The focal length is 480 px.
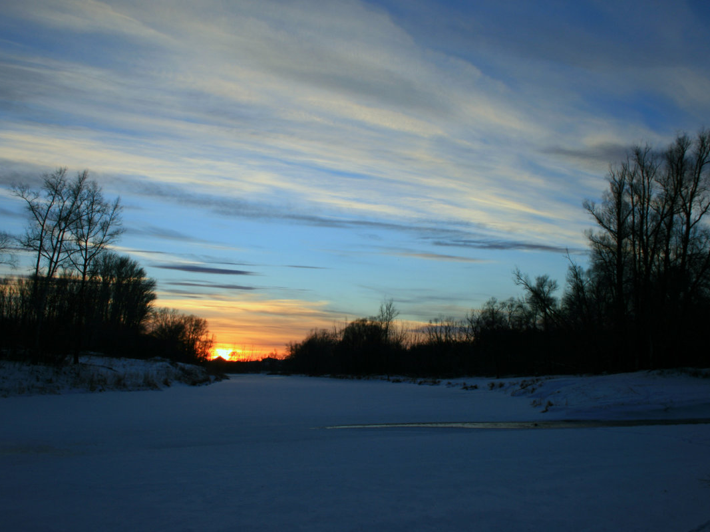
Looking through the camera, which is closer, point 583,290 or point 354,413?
point 354,413

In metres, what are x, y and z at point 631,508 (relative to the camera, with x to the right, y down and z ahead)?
(2.93, 2.57, 5.08)

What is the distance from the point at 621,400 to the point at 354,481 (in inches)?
479

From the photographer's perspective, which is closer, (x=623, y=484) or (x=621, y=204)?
(x=623, y=484)

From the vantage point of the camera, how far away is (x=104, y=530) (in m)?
4.33

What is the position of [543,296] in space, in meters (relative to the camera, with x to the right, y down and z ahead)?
(14.33, 2.31, 36.43)

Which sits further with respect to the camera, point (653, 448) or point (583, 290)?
point (583, 290)

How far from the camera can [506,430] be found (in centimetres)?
1104

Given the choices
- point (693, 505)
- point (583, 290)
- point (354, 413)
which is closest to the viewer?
point (693, 505)

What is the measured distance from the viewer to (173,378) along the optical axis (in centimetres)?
3221

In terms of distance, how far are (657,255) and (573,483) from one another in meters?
25.5

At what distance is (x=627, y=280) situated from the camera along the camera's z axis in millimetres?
27175

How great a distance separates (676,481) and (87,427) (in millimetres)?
11328

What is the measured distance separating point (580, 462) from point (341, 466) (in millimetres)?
3613

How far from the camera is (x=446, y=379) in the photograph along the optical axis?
51168mm

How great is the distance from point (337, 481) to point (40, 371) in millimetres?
19863

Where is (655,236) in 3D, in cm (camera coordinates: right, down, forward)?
(1640, -161, 2616)

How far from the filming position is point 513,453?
26.2ft

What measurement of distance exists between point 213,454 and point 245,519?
12.2 feet

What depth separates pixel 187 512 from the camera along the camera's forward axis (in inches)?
193

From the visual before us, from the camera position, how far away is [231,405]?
1782cm

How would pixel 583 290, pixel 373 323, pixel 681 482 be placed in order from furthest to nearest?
pixel 373 323
pixel 583 290
pixel 681 482

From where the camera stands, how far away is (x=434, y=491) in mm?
5764
